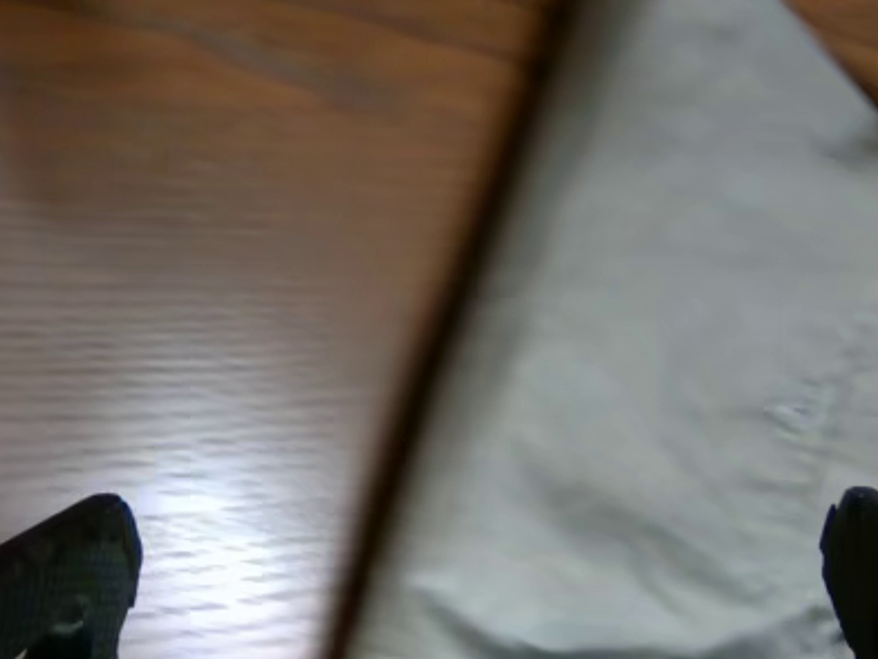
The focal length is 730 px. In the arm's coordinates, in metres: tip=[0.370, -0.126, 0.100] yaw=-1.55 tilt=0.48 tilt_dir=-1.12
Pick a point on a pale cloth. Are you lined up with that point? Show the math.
Pale cloth: pixel (778, 294)
Where the gripper would land: (298, 301)
Offset right in the picture ≈ 0.165 m
Offset up in the picture ≈ -0.015 m
Picture right, in the arm's axes = (cos(yaw), sin(yaw)) = (cos(-1.55), sin(-1.55)) = (0.021, -1.000)
Picture up, in the arm's axes = (-sin(yaw), cos(yaw)) = (1.000, 0.021)
Move = offset right × picture right + offset up × picture up = 0.165 × (0.021, -1.000) + (-0.015) × (1.000, 0.021) = (-0.012, -0.165) m
Target = tip + move = (0.370, -0.126) + (-0.012, -0.165) = (0.358, -0.291) m
Distance to move = √((-0.012)² + (-0.165)²) = 0.165 m
Lined up (within 0.02 m)? 0.165 ≥ 0.02, so no
